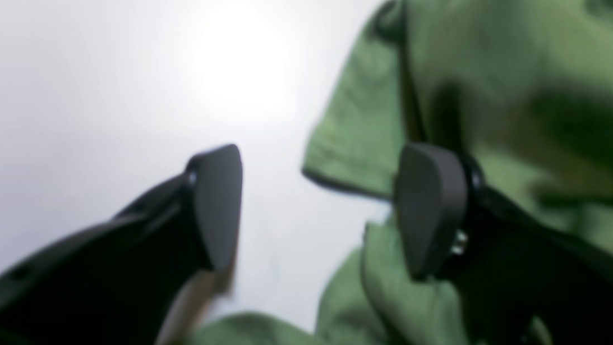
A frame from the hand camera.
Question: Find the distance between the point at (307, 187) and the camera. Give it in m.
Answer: approx. 0.122 meters

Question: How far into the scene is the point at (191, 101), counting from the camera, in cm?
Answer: approx. 11.9 centimeters

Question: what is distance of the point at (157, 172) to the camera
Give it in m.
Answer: approx. 0.115 meters

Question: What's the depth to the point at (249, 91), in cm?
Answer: approx. 12.2 centimeters

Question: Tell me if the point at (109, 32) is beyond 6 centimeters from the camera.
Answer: yep

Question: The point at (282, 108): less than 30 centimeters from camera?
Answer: yep

